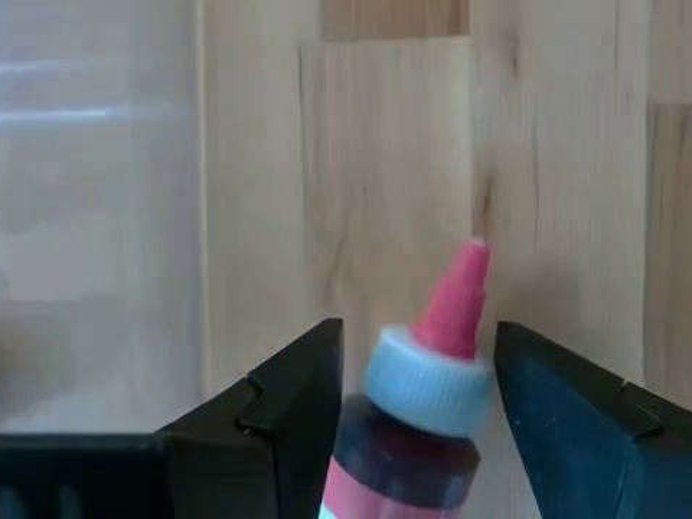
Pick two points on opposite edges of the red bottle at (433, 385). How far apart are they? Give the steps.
True span ≈ 2.8 cm
Edges: (366, 371), (486, 397)
Span in pixels = √((486 - 366)² + (397 - 371)²) = 123 px
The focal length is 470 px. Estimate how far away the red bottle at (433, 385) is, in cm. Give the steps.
Depth = focal length · true span / span in pixels = 470 · 2.8 / 123 = 10.7 cm
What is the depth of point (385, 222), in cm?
12.0
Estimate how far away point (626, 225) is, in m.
0.116
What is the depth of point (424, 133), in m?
0.118
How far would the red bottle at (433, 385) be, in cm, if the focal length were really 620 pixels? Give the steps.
Depth = focal length · true span / span in pixels = 620 · 2.8 / 123 = 14.1 cm
